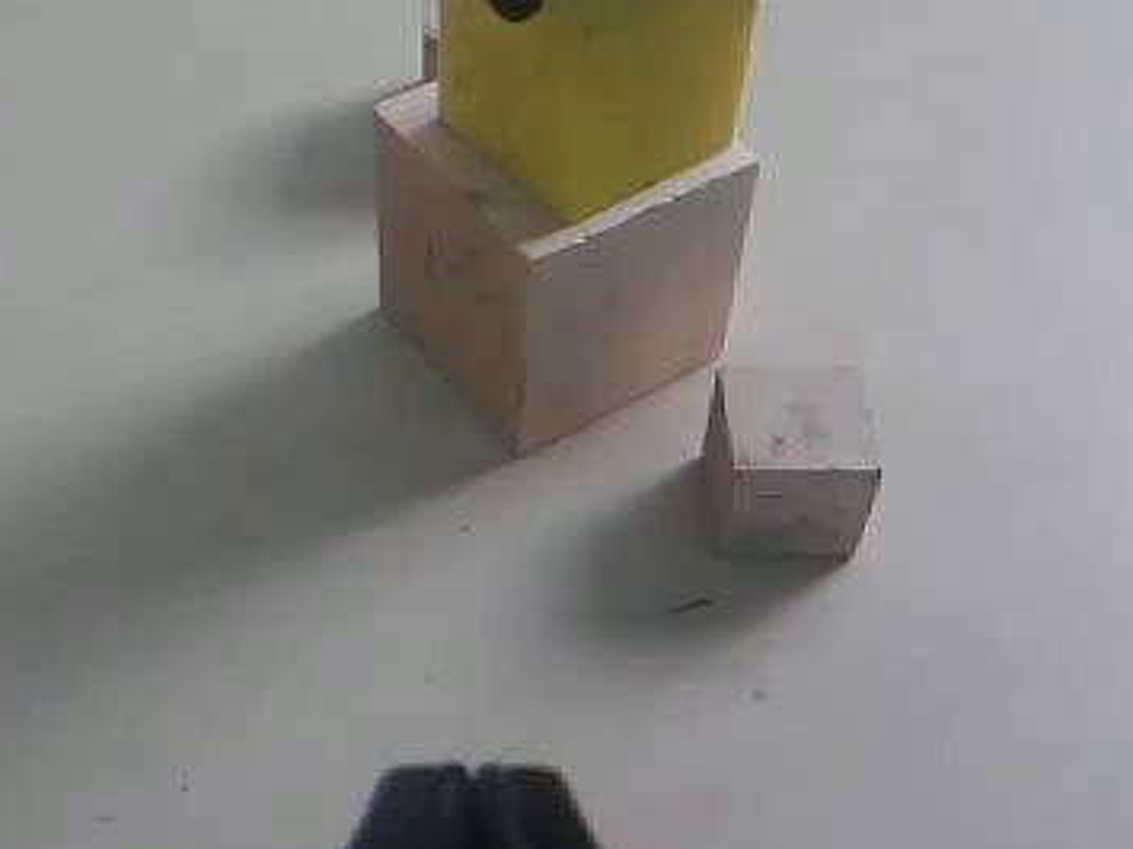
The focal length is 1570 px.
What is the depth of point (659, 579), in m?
0.443
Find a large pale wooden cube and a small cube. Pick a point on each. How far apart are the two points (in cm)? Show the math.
Large pale wooden cube: at (556, 320), depth ≈ 43.4 cm
Small cube: at (789, 464), depth ≈ 42.0 cm
Gap across the image ≈ 7.3 cm
Depth gap = 43.4 - 42.0 = 1.4 cm
Straight-line distance = √(gap across the image² + depth gap²) = √(7.3² + 1.4²) = 7.4 cm
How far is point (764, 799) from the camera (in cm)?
39.8
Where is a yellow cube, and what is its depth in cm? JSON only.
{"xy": [607, 90], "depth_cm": 39.2}
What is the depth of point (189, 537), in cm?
44.9
